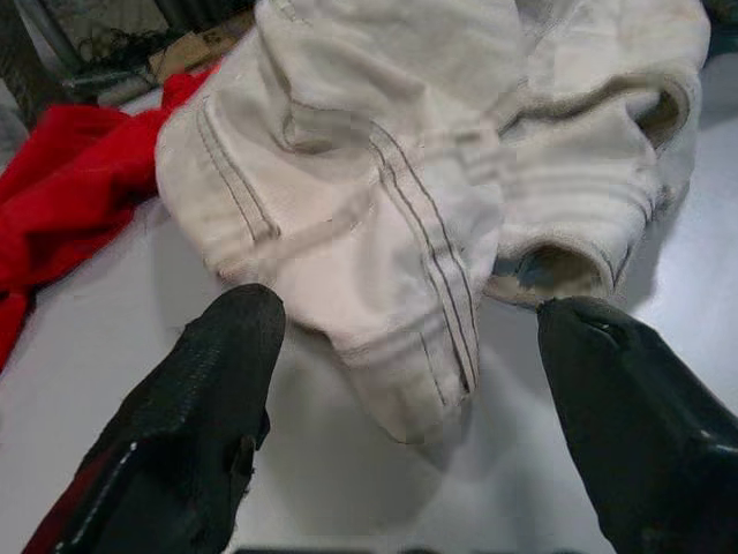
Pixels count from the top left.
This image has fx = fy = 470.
- Depth of the spot at (87,293) from the viewer? A rough figure will do. Write numbers in words.
- Twenty-nine centimetres
- Need to know if the spot at (19,444) is further from the camera than the spot at (396,320). (yes/no)
- Yes
- please estimate depth for the spot at (517,369)
A rough figure will do. Write numbers in words.
- Seventeen centimetres
- i need the depth for the spot at (159,267)
A rough figure will do. Write numbers in words.
- Twenty-eight centimetres
